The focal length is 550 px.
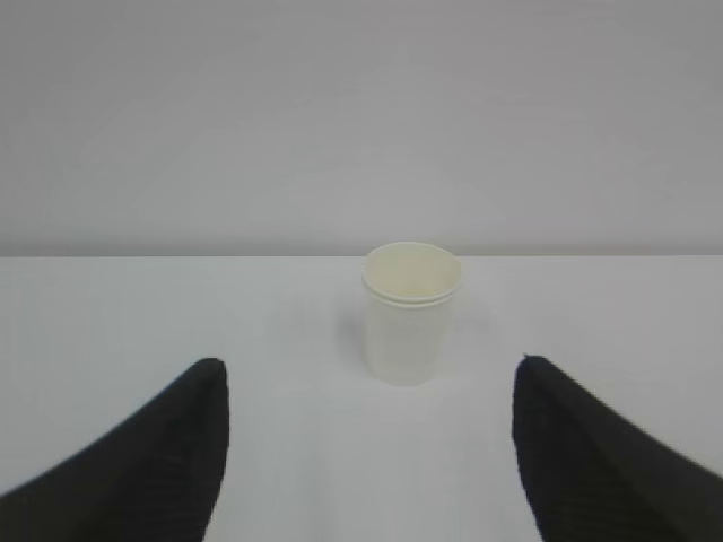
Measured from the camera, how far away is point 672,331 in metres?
0.48

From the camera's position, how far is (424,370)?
40.5 centimetres

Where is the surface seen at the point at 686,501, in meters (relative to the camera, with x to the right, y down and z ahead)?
(0.041, 0.031, 0.070)

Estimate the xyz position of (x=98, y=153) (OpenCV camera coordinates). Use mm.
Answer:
(-234, -89, 498)

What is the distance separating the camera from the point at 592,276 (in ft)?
1.80

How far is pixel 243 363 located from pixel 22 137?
0.924 ft

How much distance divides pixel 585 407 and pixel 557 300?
0.44 m

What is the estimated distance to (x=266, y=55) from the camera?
45.6 cm

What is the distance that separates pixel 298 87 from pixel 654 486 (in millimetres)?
445

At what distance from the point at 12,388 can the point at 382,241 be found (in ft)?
1.12

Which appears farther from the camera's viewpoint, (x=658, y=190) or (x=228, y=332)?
(x=658, y=190)

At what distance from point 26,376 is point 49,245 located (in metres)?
0.20

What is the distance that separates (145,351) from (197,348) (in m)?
0.04

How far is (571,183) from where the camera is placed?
54.9cm

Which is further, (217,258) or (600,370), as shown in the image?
(217,258)

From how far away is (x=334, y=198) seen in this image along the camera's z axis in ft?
1.78

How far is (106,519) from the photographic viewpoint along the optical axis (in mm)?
69

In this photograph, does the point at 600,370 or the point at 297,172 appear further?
the point at 297,172

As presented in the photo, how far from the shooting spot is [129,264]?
0.52 m

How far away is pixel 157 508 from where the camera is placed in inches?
3.20

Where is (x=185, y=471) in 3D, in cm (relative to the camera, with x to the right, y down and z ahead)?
(-2.8, 3.6, 9.1)
